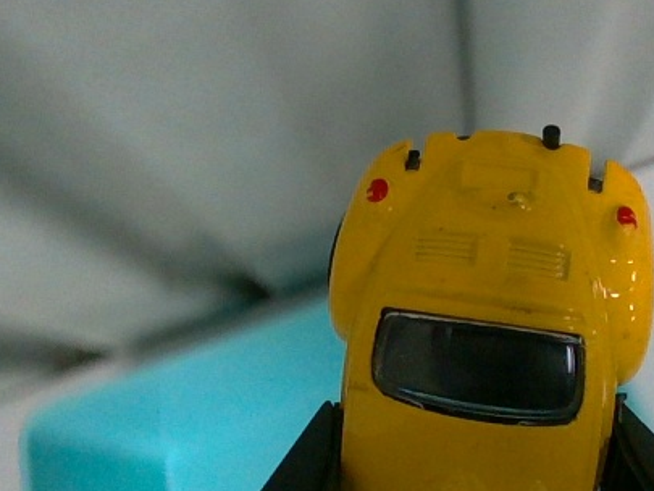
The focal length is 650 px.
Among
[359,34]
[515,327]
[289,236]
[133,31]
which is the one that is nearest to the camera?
[515,327]

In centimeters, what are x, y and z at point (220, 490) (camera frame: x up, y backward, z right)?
(-13.0, -34.3, -5.6)

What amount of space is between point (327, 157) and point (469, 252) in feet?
0.551

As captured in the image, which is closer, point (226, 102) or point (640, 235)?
point (640, 235)

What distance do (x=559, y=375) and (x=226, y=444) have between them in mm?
302

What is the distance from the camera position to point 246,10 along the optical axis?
169 mm

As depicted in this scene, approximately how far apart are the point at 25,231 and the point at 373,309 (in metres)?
0.184

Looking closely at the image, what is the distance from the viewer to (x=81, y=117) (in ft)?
0.631

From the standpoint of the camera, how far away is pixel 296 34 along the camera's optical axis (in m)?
0.183

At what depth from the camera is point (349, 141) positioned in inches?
9.46

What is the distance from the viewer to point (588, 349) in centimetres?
7.7

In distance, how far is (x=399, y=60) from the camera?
0.209 metres

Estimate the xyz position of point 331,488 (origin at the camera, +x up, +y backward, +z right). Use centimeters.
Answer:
(-3.0, -7.8, 0.1)

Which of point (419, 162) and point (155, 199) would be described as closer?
point (419, 162)

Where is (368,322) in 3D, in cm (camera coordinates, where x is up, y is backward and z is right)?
(-1.0, -8.6, 0.6)

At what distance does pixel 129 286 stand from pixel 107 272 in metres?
0.021

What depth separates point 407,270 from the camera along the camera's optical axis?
85 mm

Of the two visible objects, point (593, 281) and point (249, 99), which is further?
point (249, 99)

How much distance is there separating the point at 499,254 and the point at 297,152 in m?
0.162

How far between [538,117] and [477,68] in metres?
0.058

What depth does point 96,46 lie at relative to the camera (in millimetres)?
167

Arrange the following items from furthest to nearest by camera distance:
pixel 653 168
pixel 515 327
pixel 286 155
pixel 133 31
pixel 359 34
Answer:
pixel 653 168 > pixel 286 155 > pixel 359 34 > pixel 133 31 > pixel 515 327

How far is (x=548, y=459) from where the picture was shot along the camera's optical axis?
0.253ft
